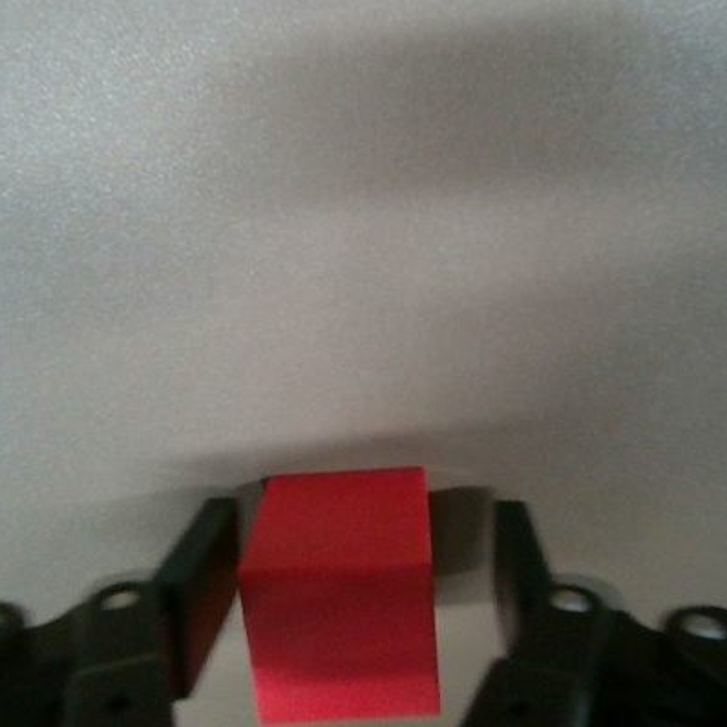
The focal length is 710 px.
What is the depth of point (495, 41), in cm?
13.1
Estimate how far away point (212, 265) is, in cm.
14.2
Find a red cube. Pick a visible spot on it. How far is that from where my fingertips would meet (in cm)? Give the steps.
Where the fingertips would meet: pixel (364, 564), depth ≈ 16.4 cm
Red cube: pixel (338, 587), depth ≈ 12.3 cm
Ahead = object depth - fingertip depth = 12.3 - 16.4 = -4.1 cm
Right of the fingertips ≈ -0.2 cm
Down from the fingertips ≈ -1.2 cm
Total distance = √(ahead² + right² + down²) = √((-4.1)² + (-0.2)² + (-1.2)²) = 4.3 cm
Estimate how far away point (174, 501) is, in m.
0.15
